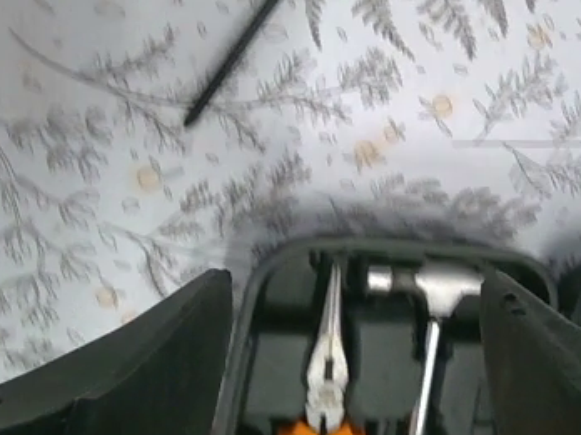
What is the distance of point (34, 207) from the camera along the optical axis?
280 mm

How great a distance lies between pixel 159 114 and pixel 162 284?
0.242 ft

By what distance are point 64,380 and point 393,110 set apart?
0.228m

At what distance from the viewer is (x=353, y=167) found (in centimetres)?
29.4

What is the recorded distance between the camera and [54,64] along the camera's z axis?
0.271 m

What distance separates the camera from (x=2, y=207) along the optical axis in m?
0.279

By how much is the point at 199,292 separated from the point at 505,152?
215 millimetres

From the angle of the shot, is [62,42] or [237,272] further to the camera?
[237,272]

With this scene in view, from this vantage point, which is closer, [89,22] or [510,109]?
[89,22]

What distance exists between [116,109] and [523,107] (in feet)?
0.603

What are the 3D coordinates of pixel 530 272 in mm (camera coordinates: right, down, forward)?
(107, 25, 281)

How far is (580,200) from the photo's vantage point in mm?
311

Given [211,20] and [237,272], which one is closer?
[211,20]

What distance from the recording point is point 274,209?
29.3 cm

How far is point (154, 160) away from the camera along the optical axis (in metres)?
0.283

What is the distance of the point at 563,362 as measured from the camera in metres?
0.088

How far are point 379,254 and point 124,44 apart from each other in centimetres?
13.6

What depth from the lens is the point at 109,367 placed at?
9.3 centimetres

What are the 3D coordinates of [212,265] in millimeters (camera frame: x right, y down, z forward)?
(-33, 21, 294)

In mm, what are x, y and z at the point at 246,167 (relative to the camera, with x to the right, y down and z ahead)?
(-19, -22, 288)

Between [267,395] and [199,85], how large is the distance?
0.134 m
